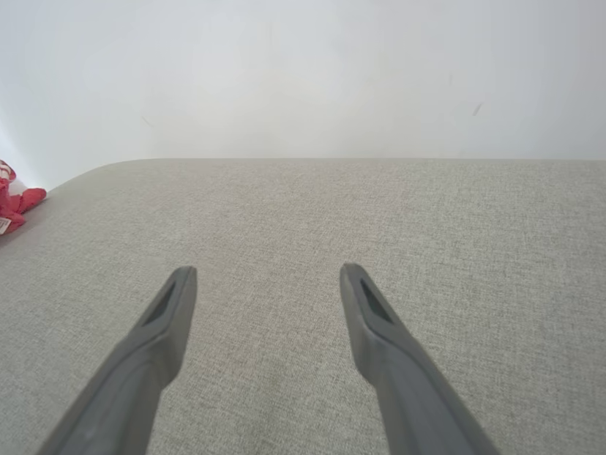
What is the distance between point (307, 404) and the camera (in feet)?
0.478

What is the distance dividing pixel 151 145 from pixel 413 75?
517mm

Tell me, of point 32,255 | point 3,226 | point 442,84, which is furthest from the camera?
point 442,84

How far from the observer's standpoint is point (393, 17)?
1.512 ft

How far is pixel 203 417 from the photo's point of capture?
0.149 metres

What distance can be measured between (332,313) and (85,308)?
0.556 ft

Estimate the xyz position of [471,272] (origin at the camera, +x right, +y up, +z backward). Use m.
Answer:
(0.088, -0.024, -0.191)

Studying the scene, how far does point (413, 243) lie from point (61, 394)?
217 millimetres

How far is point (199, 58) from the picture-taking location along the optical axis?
23.37 inches

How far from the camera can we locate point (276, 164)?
0.384m

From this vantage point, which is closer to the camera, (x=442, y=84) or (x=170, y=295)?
(x=170, y=295)

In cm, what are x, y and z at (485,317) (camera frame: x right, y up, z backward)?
(8.4, -4.1, -16.5)

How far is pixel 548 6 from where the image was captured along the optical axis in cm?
39.8

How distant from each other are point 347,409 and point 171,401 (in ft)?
0.273

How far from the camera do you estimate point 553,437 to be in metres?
0.119

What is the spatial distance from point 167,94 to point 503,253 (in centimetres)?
63.0

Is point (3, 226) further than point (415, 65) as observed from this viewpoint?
No

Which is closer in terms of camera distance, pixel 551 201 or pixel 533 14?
pixel 551 201

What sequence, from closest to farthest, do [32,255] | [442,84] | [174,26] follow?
1. [32,255]
2. [442,84]
3. [174,26]

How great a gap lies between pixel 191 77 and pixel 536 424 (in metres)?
0.649

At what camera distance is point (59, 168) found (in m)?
0.921

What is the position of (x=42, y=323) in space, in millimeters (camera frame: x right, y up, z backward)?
(-179, -65, -227)

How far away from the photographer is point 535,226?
0.704ft
